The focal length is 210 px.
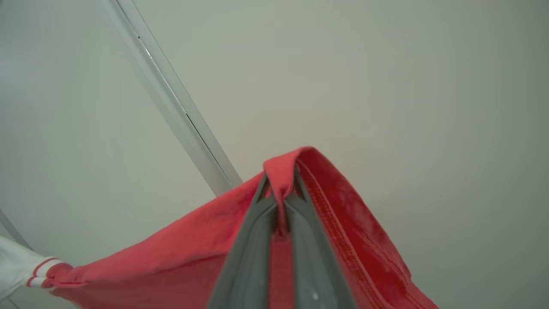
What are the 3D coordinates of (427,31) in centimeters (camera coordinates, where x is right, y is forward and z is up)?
(21.8, 29.4, 17.4)

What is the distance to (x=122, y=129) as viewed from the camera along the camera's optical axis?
499 mm

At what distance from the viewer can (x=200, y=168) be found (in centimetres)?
46.7

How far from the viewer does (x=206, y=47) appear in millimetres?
389

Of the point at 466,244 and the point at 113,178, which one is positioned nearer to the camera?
the point at 466,244

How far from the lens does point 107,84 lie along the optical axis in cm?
47.3

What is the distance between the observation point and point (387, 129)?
0.345m

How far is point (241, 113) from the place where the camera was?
0.405m

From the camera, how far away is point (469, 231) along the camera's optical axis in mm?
359

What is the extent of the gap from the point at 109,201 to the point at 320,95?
0.638 metres

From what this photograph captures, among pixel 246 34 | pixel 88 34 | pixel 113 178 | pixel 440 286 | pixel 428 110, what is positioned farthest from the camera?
pixel 113 178

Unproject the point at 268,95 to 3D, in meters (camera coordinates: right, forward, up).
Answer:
(-0.011, 0.381, 0.105)

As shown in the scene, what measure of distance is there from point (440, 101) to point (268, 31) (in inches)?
11.52

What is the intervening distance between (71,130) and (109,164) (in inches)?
5.69

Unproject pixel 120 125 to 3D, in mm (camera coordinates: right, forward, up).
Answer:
(-369, 496, 67)

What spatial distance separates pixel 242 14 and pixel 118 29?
283mm

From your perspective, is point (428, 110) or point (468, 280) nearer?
point (428, 110)

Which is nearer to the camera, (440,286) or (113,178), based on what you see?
(440,286)

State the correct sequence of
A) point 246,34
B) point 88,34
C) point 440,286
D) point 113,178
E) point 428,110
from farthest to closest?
point 113,178 → point 88,34 → point 440,286 → point 246,34 → point 428,110

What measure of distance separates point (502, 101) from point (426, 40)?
0.142 metres

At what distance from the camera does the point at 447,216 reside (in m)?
0.361

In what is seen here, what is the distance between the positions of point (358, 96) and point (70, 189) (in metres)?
0.835

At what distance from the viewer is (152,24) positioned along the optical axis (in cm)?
40.8
